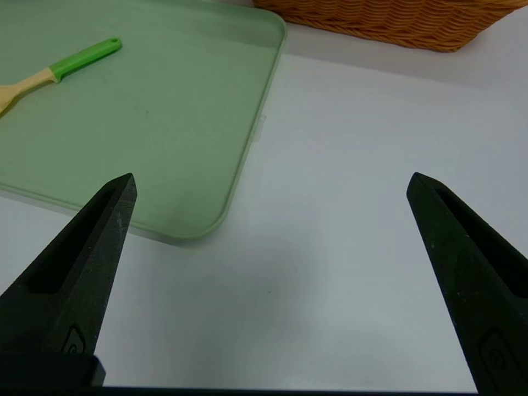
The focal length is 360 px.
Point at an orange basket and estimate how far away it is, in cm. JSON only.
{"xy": [436, 25], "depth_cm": 32.7}
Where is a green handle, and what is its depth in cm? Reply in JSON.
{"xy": [106, 47], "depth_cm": 36.7}
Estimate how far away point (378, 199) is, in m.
0.296
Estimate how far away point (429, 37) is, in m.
0.346
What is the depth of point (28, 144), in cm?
33.3
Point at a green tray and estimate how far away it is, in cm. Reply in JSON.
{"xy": [150, 116], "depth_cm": 34.1}
